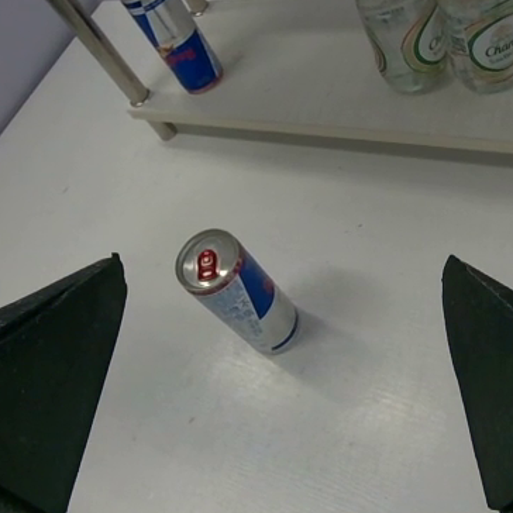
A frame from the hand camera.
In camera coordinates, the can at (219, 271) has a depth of 39.1 centimetres.
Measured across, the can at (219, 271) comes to 4.8 centimetres.
